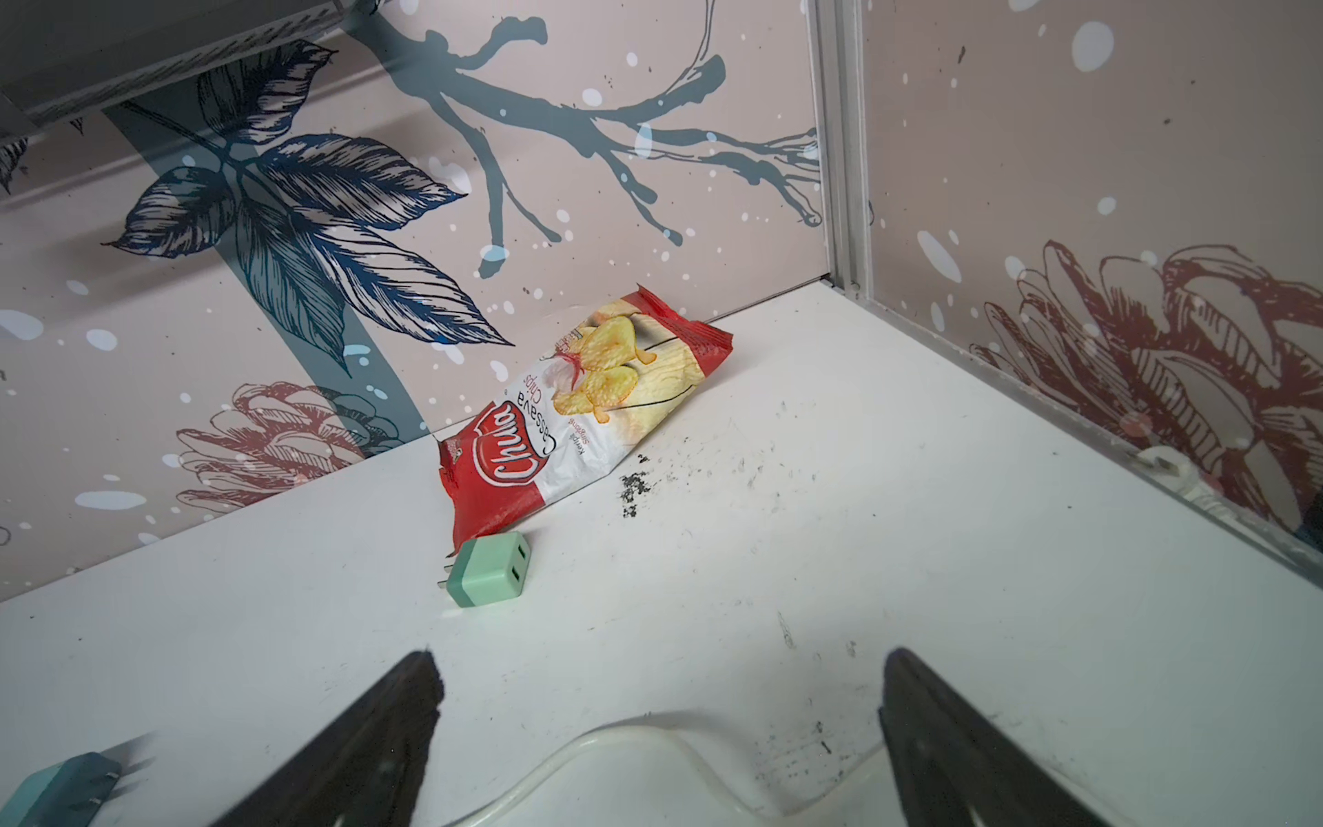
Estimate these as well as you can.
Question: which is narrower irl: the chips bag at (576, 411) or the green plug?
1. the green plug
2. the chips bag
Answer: 1

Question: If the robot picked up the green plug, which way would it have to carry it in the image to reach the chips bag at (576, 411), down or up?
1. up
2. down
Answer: 1

